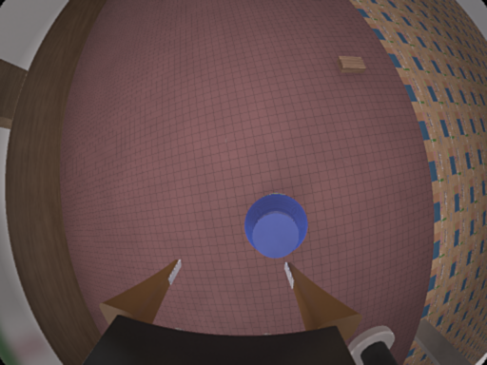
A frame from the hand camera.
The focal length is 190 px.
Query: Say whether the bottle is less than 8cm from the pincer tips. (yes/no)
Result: Yes.
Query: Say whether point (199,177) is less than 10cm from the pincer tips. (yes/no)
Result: No.
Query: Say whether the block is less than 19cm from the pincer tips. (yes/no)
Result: No.
